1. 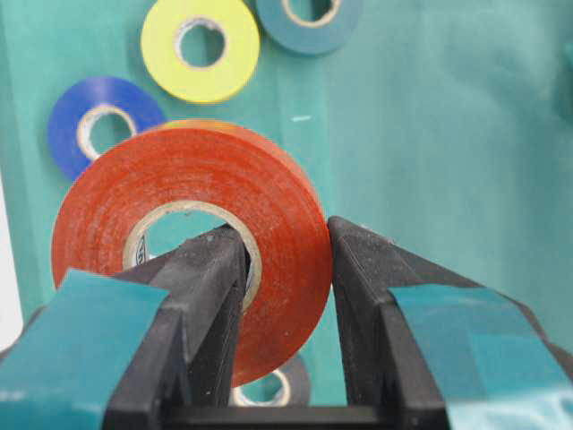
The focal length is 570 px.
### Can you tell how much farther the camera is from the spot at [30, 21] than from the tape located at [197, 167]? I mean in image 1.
My estimate is 0.245 m.

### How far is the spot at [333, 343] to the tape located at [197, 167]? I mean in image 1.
I get 0.297 m.

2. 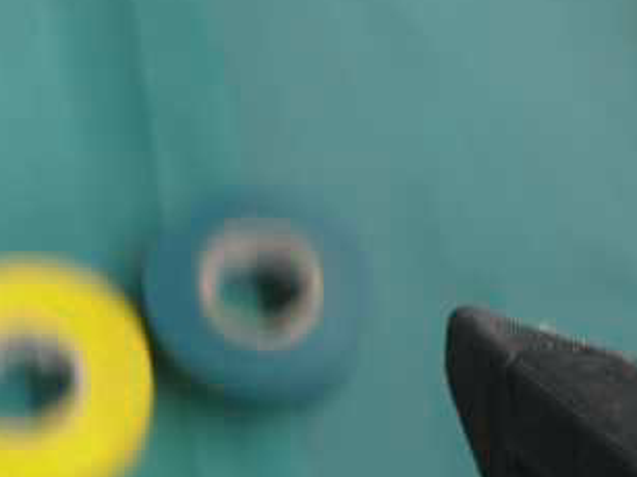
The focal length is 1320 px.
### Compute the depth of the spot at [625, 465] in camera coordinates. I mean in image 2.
Roughly 0.102 m from the viewpoint.

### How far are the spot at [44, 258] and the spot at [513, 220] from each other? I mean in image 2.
Around 0.160 m.

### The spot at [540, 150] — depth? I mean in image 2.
Close to 0.477 m.

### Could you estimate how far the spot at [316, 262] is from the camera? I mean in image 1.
0.147 m.

